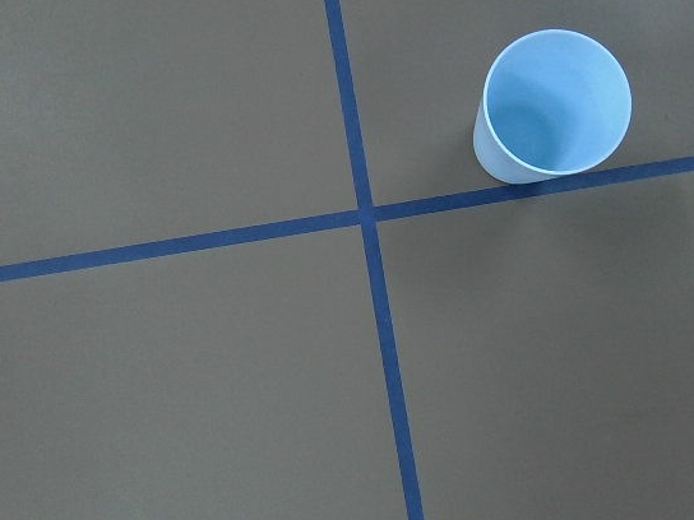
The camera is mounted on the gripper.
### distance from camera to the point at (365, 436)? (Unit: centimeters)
38.2 cm

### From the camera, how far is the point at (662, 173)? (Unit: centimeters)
38.3 cm

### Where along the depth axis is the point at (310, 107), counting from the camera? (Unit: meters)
0.392 m

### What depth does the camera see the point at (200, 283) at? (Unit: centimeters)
38.9 cm

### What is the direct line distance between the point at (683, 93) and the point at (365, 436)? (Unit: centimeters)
30.8 cm

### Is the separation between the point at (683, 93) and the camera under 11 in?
nope

